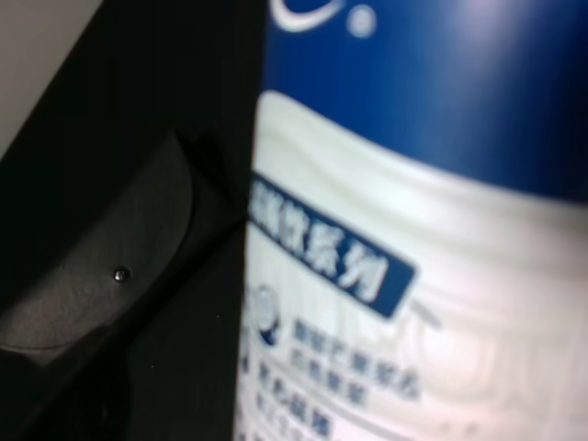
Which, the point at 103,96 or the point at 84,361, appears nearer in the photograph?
the point at 84,361

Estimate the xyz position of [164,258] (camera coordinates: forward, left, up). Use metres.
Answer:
(0.335, 0.077, -0.025)

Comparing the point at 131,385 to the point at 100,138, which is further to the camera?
the point at 100,138

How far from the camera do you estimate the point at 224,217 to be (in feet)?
1.103

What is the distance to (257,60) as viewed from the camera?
0.386 m

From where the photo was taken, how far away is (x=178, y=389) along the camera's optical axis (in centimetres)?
33.6

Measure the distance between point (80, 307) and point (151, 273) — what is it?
4.7 cm

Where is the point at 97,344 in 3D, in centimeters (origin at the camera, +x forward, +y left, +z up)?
(34.3, 11.9, -7.7)

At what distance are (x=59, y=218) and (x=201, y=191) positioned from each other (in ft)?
0.408

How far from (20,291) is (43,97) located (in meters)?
0.158

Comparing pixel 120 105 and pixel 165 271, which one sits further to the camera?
pixel 120 105

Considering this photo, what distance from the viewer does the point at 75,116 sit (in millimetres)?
413

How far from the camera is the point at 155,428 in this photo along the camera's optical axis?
33.1 centimetres

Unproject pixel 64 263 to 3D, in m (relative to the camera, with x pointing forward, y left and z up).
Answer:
(0.344, 0.140, -0.028)

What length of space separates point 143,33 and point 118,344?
0.228 metres

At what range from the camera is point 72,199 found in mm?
390

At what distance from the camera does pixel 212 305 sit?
1.138 ft

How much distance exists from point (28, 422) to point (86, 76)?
0.799 feet

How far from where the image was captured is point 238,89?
38.3 centimetres

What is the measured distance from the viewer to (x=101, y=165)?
1.289 ft

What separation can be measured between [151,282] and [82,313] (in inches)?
1.78
